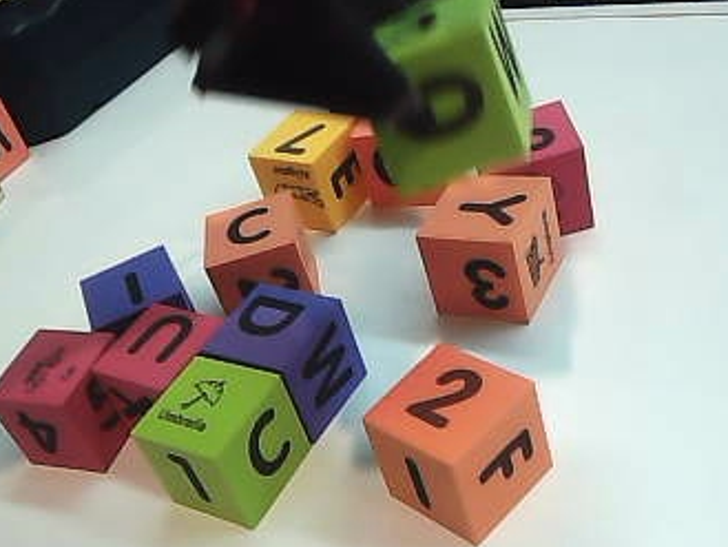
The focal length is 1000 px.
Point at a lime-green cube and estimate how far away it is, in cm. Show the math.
Location: (222, 439)
Endpoints: (164, 393), (286, 480)
Size in the image = √((286 − 164)² + (480 − 393)²) = 150 px
Physical size ≈ 6.8 cm
Distance from the camera = focal length × physical size ÷ size in the image = 1000 × 6.8 ÷ 150 = 45.3 cm
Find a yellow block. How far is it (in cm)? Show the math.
Location: (306, 158)
Endpoints: (279, 126), (360, 208)
Size in the image = √((360 − 279)² + (208 − 126)²) = 115 px
Physical size ≈ 6.8 cm
Distance from the camera = focal length × physical size ÷ size in the image = 1000 × 6.8 ÷ 115 = 59.1 cm
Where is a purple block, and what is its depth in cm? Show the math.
Location: (290, 333)
Endpoints: (241, 304), (350, 390)
Size in the image = √((350 − 241)² + (390 − 304)²) = 139 px
Physical size ≈ 6.7 cm
Distance from the camera = focal length × physical size ÷ size in the image = 1000 × 6.7 ÷ 139 = 48.2 cm
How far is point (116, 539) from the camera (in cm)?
46.9
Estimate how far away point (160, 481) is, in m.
0.487
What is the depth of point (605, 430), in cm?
42.5
